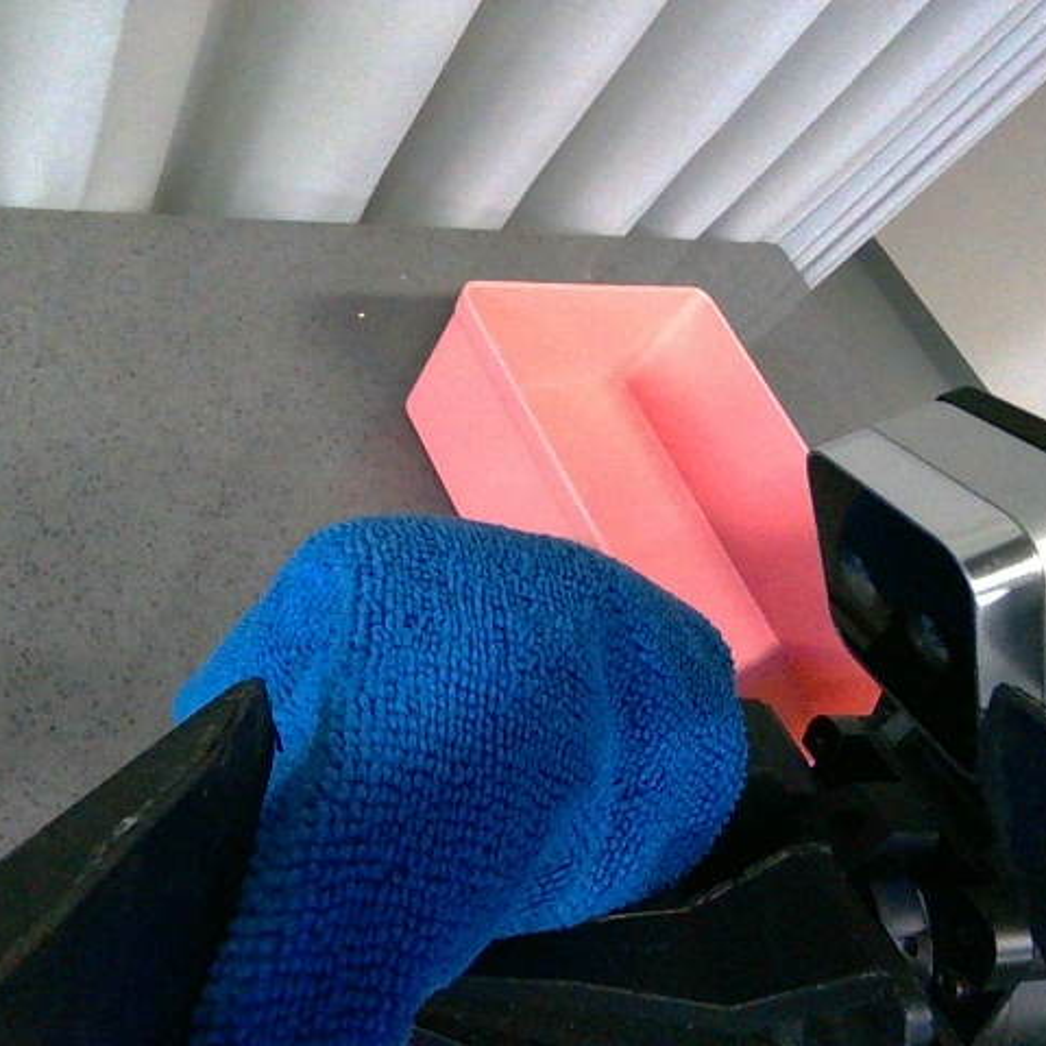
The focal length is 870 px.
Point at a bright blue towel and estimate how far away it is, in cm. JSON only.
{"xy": [506, 713], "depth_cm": 10.5}
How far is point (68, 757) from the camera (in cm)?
35.3
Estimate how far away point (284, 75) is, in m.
0.510
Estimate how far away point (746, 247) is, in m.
1.062
